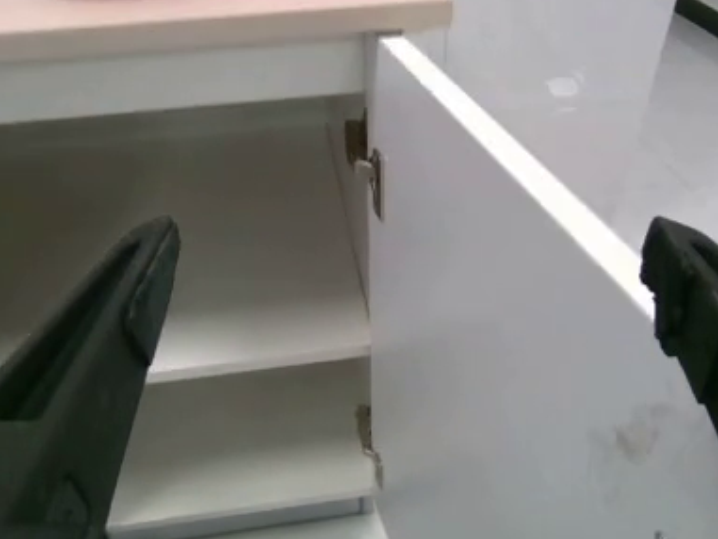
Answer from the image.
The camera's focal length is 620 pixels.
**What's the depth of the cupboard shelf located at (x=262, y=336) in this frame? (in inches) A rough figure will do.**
It's 26 inches away.

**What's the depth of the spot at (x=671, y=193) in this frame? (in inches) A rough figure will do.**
It's 56 inches away.

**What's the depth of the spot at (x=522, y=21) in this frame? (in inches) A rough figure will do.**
It's 40 inches away.

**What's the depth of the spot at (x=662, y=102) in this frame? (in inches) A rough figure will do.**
It's 67 inches away.

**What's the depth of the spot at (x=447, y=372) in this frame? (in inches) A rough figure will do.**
It's 16 inches away.

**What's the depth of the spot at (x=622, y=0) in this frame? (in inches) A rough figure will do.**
It's 40 inches away.

